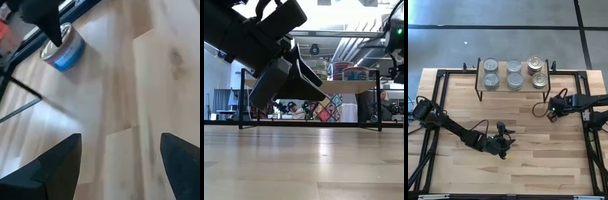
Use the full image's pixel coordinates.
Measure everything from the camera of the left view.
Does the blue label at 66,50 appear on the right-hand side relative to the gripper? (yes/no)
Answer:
No
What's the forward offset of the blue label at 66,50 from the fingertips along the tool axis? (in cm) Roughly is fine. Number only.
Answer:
27
